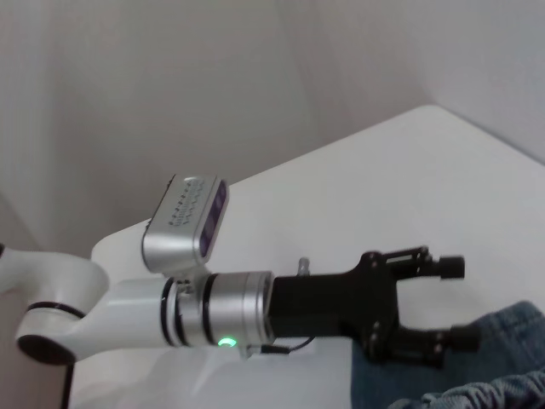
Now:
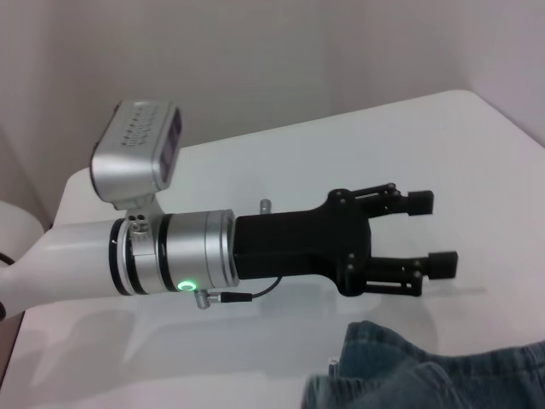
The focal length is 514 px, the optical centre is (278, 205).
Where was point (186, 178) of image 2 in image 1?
hidden
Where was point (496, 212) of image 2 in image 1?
[470, 206]
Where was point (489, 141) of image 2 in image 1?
[456, 146]
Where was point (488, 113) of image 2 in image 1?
[452, 122]
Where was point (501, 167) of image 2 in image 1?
[470, 166]
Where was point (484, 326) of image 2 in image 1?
[470, 303]
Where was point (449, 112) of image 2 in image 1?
[418, 127]
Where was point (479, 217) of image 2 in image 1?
[455, 213]
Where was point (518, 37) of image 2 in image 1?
[460, 53]
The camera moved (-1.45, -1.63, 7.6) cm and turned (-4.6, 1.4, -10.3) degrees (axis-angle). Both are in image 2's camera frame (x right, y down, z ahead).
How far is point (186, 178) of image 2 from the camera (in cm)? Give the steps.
Same point in image 1: hidden, so can't triangulate
Estimated depth ~ 67.4 cm
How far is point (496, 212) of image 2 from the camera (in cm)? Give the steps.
Same point in image 1: (470, 206)
Lens distortion: small
Corrected for the turn = (470, 206) rotated by (4.6, -1.4, 10.3) degrees = (456, 198)
Parallax in x = 456 - 496 = -40 px
Pixels from centre = 456 - 278 = 178 px
Depth = (focal length * move right - pixels from centre * move ahead) / parallax = (514 * (-1.45) - 178 * 7.6) / (-40) = (-745.3 - 1352.8) / (-40) = -2098.1 / (-40) = 52.5 cm
